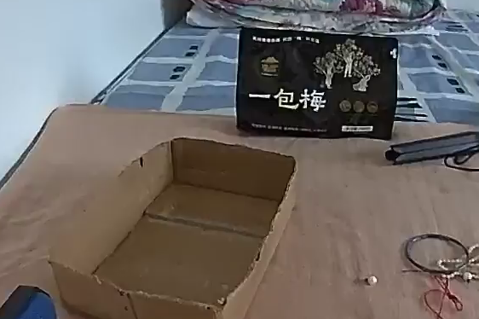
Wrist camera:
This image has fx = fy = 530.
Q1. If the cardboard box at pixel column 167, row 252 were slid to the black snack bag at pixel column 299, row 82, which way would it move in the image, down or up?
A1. up

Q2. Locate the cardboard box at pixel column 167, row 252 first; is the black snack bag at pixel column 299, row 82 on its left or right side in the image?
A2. right

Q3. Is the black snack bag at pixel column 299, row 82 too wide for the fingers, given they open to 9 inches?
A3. no

